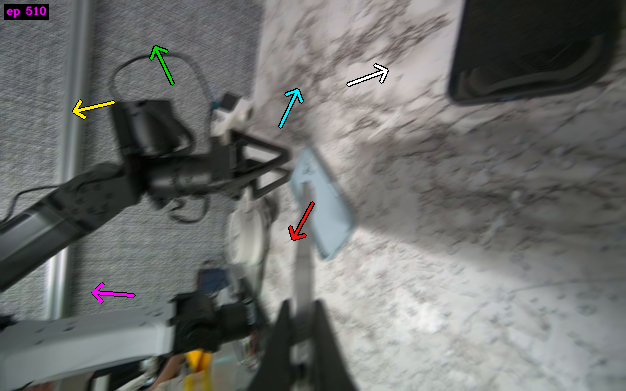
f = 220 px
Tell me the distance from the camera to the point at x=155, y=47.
Around 22.6 inches.
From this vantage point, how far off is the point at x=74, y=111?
Around 19.3 inches.
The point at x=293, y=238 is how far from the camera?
Around 13.9 inches.
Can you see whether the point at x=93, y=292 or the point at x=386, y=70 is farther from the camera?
The point at x=93, y=292.
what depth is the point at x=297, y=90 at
Around 15.6 inches.
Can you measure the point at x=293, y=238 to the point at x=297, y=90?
Around 9.7 inches.
